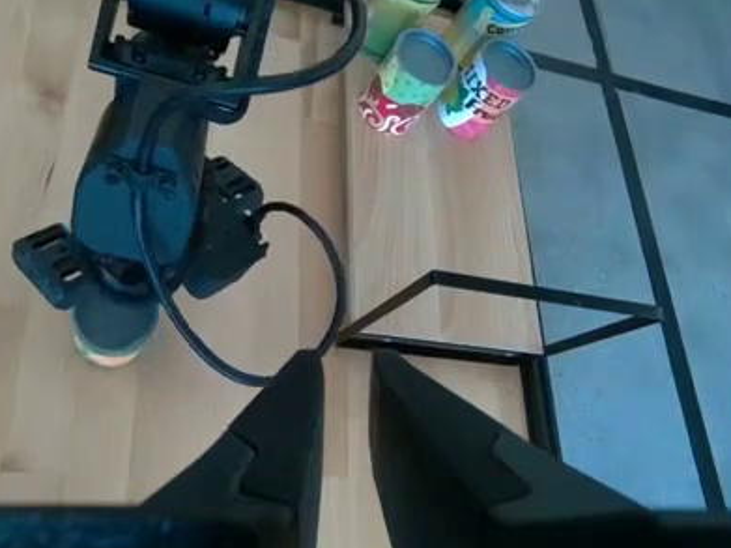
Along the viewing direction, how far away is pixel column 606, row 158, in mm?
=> 2238 mm
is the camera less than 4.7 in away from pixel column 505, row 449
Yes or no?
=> yes
